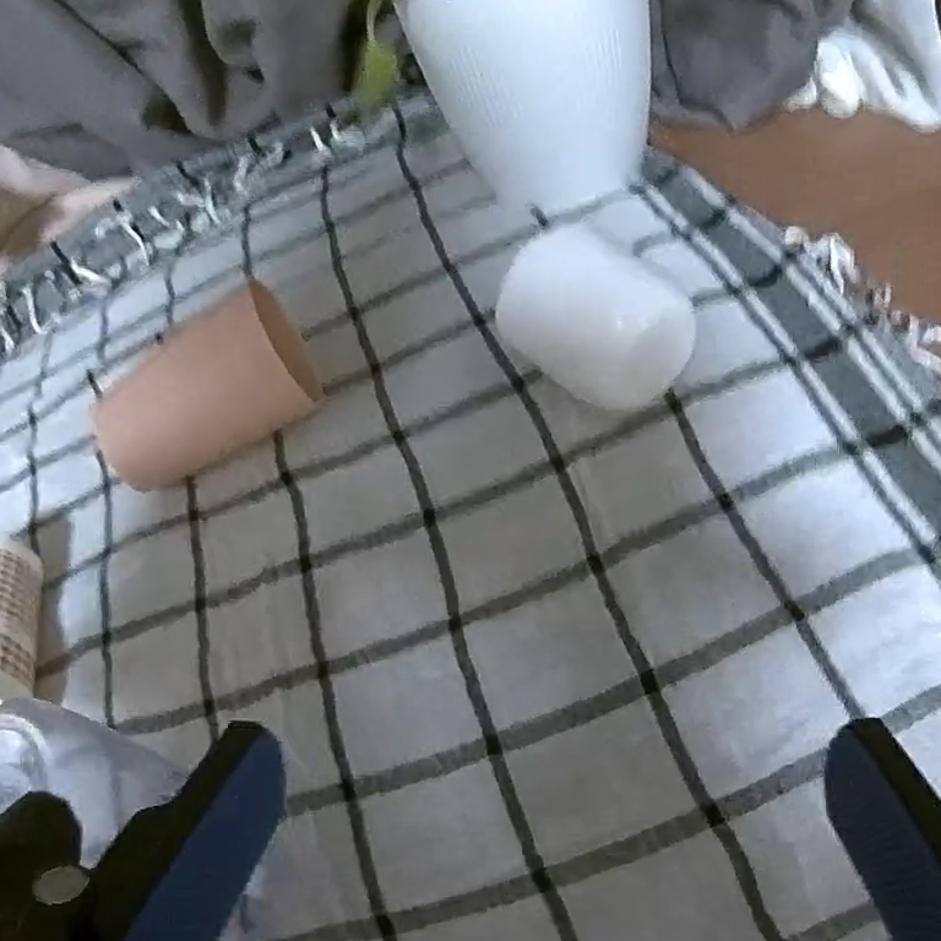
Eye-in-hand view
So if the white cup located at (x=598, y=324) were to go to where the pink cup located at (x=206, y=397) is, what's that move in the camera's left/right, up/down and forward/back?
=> 17.9cm left; 2.0cm down; 3.4cm forward
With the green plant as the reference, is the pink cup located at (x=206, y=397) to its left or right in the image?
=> Left
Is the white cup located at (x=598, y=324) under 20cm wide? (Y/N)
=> Y
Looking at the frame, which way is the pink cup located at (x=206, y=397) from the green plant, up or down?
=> Down
